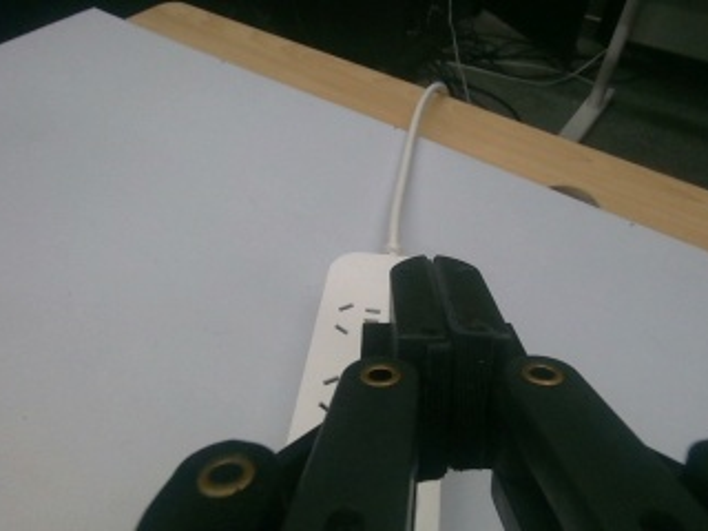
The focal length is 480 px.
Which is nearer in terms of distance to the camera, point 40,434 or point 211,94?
point 40,434

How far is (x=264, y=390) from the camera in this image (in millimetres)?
256

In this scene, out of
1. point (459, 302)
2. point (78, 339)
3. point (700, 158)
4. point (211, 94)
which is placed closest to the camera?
point (459, 302)

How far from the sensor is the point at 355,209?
0.343m

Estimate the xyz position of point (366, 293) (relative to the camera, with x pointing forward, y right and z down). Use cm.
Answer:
(25.5, 0.7, 1.5)

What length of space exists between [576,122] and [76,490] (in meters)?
1.724

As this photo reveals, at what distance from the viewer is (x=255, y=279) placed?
303 millimetres

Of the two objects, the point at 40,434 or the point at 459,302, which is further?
the point at 40,434

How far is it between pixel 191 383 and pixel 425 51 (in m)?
1.920

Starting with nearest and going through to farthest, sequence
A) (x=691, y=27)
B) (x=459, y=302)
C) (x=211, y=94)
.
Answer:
(x=459, y=302) < (x=211, y=94) < (x=691, y=27)

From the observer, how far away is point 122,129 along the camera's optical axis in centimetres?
40.7

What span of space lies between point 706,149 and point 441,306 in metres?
1.848

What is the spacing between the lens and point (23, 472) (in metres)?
0.230

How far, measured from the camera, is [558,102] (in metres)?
1.734

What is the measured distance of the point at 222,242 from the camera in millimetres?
324

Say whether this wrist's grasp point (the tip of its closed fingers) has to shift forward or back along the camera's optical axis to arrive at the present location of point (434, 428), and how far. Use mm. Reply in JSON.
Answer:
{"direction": "back", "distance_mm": 35}

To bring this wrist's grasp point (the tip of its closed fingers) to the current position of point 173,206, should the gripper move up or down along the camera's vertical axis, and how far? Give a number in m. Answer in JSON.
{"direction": "up", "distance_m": 0.048}

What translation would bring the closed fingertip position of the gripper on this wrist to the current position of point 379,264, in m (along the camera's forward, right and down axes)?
(0.156, 0.000, -0.007)

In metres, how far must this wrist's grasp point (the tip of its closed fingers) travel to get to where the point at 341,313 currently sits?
0.139

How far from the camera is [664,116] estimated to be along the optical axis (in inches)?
63.73

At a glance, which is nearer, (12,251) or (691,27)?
(12,251)

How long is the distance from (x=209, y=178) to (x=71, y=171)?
0.104 m

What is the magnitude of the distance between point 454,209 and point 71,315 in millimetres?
253

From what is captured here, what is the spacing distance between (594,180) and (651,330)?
0.150m

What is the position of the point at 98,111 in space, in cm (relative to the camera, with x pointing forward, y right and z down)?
(42.3, -21.9, -13.3)

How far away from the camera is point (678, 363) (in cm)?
26.2

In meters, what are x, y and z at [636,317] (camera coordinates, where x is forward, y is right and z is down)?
(0.282, 0.171, 0.032)
